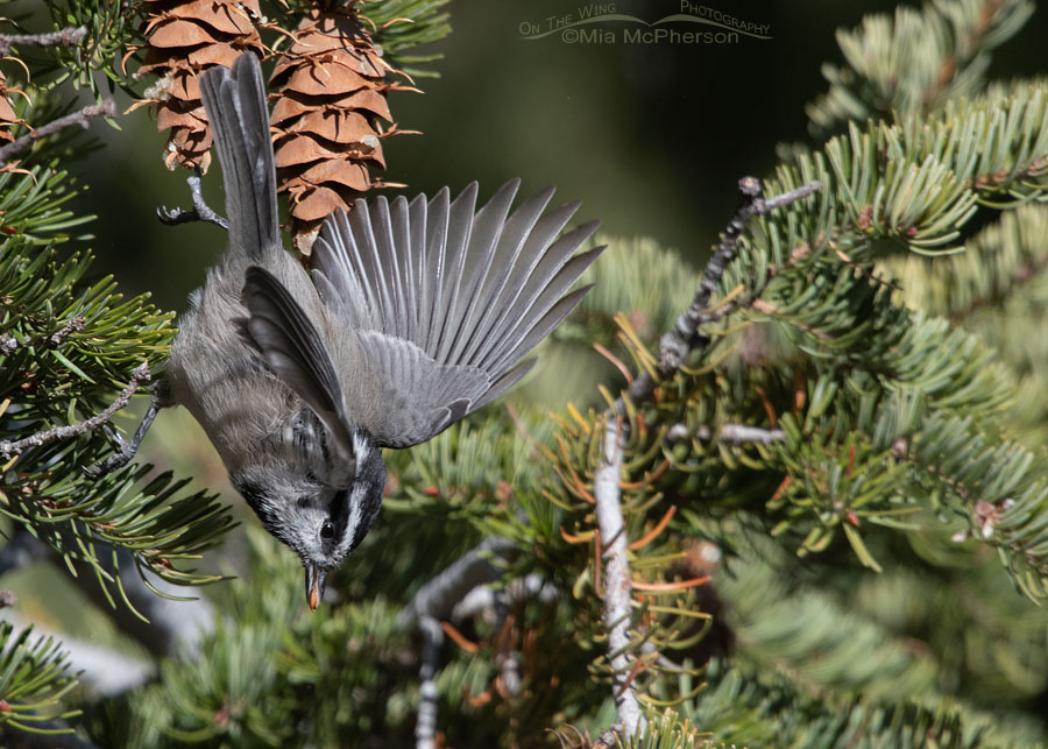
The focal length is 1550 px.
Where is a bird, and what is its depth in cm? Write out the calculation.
Location: (358, 327)
Edge pixels: (232, 481), (507, 183)
Size in pixels = sqrt((507 - 232)^2 + (481 - 183)^2) = 405 px
Real size ≈ 9.8 cm
Depth = focal length * real size / size in pixels = 1550 * 9.8 / 405 = 37.5 cm
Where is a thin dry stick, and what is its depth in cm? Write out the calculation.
Location: (621, 433)
Edge pixels: (625, 736), (746, 177)
Size in pixels = sqrt((746 - 625)^2 + (736 - 177)^2) = 572 px
Real size ≈ 11.9 cm
Depth = focal length * real size / size in pixels = 1550 * 11.9 / 572 = 32.2 cm
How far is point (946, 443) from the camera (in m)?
0.325
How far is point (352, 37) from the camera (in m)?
0.329
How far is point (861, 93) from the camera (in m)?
0.400
